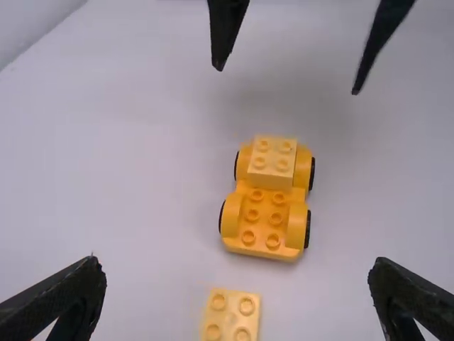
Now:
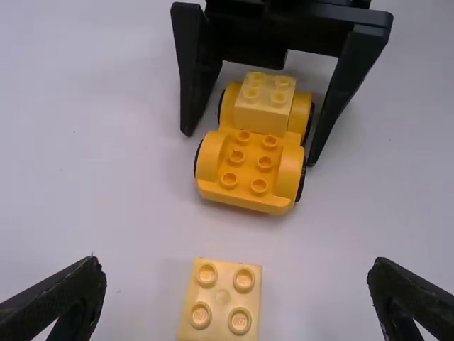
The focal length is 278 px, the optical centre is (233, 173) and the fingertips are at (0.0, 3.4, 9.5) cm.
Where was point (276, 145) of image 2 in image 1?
[284, 201]
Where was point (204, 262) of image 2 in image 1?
[217, 292]
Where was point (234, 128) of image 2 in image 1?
[249, 188]
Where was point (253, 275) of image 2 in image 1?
[253, 301]
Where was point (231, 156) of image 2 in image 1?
[248, 214]
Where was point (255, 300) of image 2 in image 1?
[254, 322]
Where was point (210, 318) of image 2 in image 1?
[220, 335]
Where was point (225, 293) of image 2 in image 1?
[232, 315]
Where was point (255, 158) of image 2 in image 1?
[267, 215]
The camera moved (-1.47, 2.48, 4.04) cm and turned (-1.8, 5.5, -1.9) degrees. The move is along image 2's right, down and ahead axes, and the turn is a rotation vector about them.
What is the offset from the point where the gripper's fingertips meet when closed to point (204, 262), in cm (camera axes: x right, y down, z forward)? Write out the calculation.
Match in image 1: (217, 292)
Lens distortion: small
Corrected for the turn = (217, 292) rotated by (1.8, -5.5, 1.9) degrees = (187, 282)
Shift in y = 282 - 262 = 20 px
Pixels from centre = 282 - 173 = 109 px
Depth = (focal length · move down - pixels from centre · move ahead) / shift = (278 · 2.48 - 109 · 4.04) / 20 = (689.44 - 440.36) / 20 = 249.08 / 20 = 12.5 cm
Right of the camera = (x - centre x) · depth / focal length = (204 - 233) · 12.5 / 278 = -1.3 cm
Down from the camera = (y - centre y) · depth / focal length = (262 - 173) · 12.5 / 278 = 4.0 cm
From the fingertips = (right, down, depth) - fingertips = (-1.3, 4.0, 12.5) - (0.0, 3.4, 9.5) = (-1.3, 0.6, 3.0) cm
Between the fingers? no
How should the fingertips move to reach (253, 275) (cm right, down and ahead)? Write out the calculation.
Match in image 1: (253, 301)
Lens distortion: small
Corrected for the turn = (253, 301) rotated by (1.8, -5.5, 1.9) degrees = (222, 291)
Shift in x = 222 - 253 = -31 px
Pixels from centre = 222 - 233 = -11 px
Depth = (focal length · move right - pixels from centre · move ahead) / shift = (278 · (-1.47) - (-11) · 4.04) / (-31) = (-408.66 - (-44.44)) / (-31) = -364.22 / (-31) = 11.7 cm
Right of the camera = (x - centre x) · depth / focal length = (253 - 233) · 11.7 / 278 = 0.8 cm
Down from the camera = (y - centre y) · depth / focal length = (275 - 173) · 11.7 / 278 = 4.3 cm
From the fingertips = (right, down, depth) - fingertips = (0.8, 4.3, 11.7) - (0.0, 3.4, 9.5) = (0.8, 0.9, 2.2) cm
Between the fingers? no
